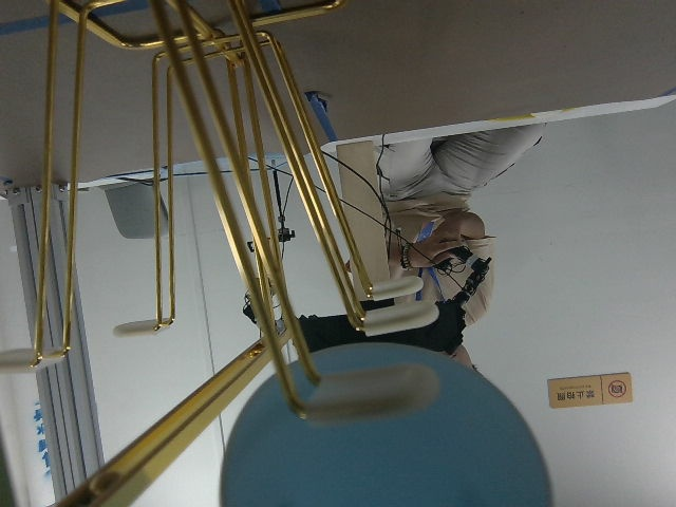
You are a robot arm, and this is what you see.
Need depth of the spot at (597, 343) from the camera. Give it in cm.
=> 242 centimetres
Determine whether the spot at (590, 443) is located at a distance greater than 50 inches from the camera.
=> yes
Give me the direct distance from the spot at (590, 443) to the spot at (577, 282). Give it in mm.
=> 809 millimetres
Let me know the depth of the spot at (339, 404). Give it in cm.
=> 10 centimetres
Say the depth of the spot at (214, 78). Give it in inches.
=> 14 inches
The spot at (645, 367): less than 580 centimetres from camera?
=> yes
